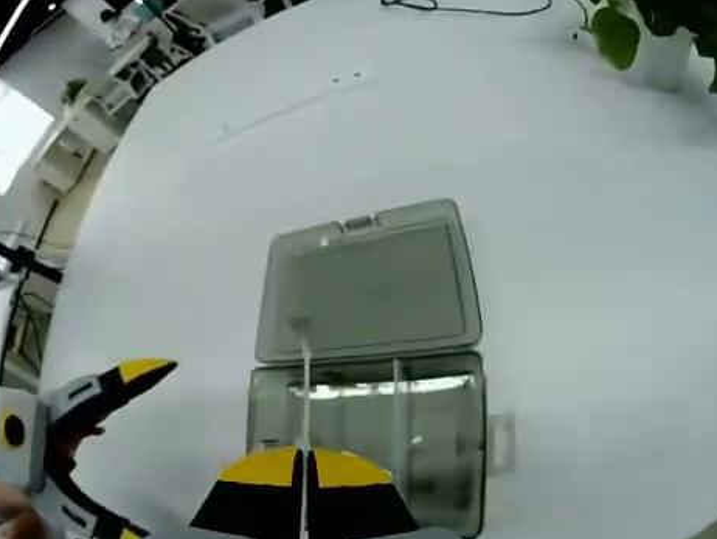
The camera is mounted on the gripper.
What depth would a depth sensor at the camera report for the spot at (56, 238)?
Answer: Around 102.1 inches.
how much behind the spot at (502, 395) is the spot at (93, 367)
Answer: 6.1 inches, approximately.
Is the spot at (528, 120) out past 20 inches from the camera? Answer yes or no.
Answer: no
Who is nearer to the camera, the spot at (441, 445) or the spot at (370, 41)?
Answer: Looks like the spot at (441, 445).
